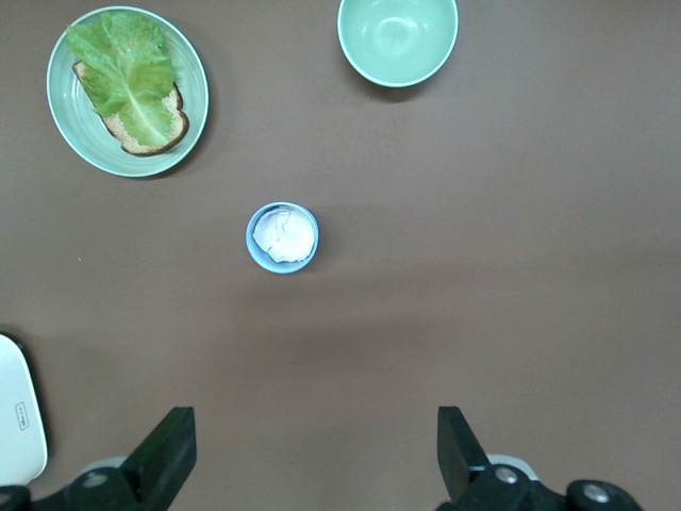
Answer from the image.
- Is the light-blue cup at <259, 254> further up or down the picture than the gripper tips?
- Up.
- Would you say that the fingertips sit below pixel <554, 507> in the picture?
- No.
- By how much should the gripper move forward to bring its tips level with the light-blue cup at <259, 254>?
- 336 mm.
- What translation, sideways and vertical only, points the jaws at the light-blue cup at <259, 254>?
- 92 mm left, 39 mm up.
